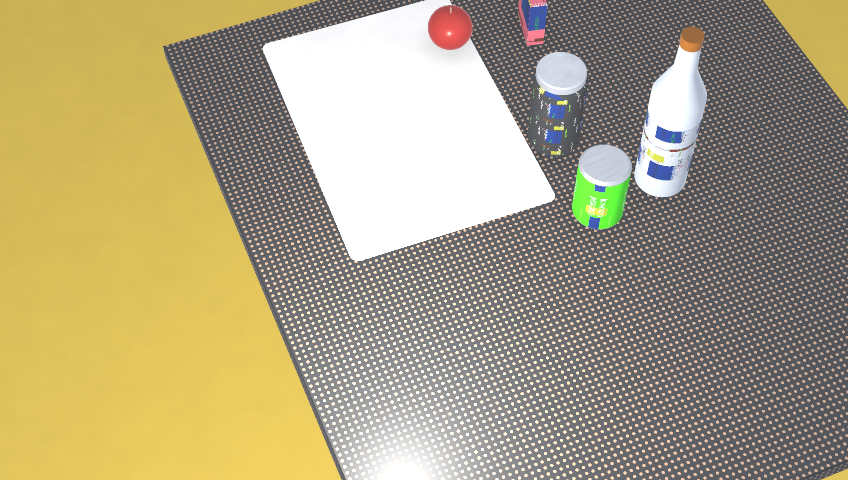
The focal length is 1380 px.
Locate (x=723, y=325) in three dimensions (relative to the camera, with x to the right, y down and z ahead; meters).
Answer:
(0.411, 0.117, 1.893)

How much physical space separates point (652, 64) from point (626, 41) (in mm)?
61

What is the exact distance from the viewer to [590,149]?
6.330 ft

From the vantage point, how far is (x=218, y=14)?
3.106 meters

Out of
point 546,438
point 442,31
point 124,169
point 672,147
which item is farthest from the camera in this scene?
point 124,169

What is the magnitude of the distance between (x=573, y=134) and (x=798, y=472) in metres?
0.583

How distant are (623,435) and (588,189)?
348mm

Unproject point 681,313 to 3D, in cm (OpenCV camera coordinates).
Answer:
(35.5, 10.1, 190.4)

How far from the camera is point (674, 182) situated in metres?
1.994

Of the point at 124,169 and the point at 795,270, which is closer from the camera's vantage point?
the point at 795,270

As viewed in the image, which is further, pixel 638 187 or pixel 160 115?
pixel 160 115

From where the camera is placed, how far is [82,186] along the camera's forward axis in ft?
9.270

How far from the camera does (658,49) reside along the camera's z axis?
2.187 metres

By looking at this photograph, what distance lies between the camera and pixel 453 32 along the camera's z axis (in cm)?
213.6

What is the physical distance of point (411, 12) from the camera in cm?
223.3

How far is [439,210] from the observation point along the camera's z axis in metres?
2.004

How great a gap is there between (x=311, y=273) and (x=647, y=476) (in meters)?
0.542
